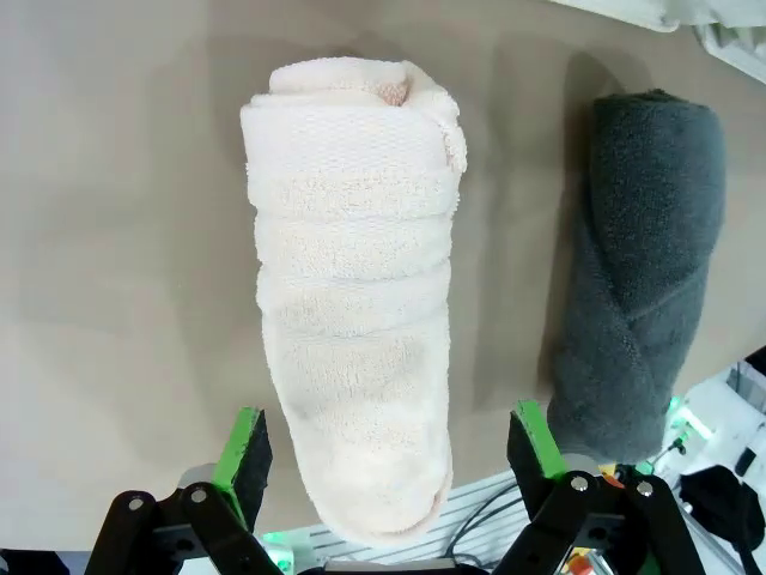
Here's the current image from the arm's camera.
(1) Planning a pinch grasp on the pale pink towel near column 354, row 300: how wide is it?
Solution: ~6.8 cm
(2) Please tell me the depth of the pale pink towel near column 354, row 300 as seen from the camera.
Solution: ~14.1 cm
